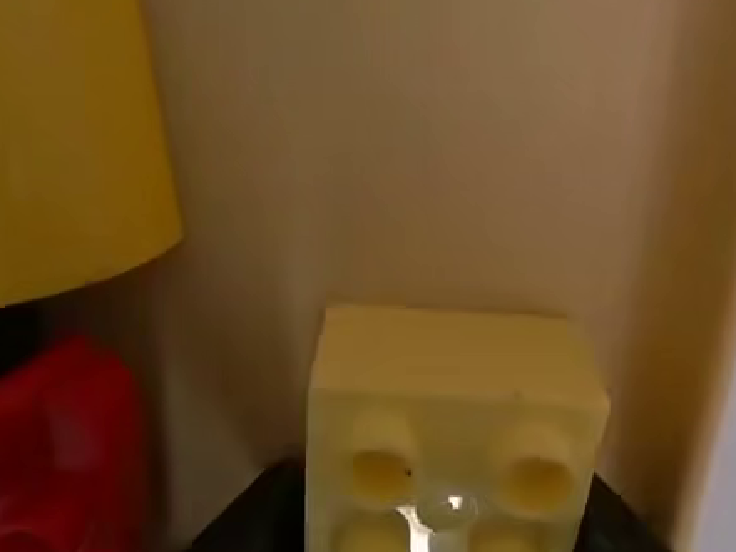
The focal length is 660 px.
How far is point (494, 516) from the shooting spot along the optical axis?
75 millimetres

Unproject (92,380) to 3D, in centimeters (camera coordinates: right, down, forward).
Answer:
(-3.0, 1.1, 7.4)

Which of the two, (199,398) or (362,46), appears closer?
(362,46)

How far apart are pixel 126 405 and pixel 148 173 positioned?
0.027 metres

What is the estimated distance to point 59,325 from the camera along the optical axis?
0.089 m

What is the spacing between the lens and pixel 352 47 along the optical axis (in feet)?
0.236

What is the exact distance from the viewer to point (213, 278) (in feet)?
0.279

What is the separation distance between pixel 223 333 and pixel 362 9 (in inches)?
1.76

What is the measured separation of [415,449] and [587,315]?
0.096ft

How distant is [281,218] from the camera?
0.265 feet

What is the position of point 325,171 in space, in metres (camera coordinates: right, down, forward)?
(-0.005, -0.012, 0.078)

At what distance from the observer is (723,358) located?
0.085 m

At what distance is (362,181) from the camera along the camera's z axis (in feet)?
0.257

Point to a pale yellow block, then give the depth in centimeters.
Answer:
[449,430], 7.2 centimeters

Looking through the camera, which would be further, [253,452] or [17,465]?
[253,452]

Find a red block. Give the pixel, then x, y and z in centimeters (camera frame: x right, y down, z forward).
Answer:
(12, 497), at (-3.7, 2.3, 7.1)

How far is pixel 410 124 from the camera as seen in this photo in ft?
0.246

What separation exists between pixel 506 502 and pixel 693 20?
0.187 feet

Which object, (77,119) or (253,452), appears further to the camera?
(253,452)
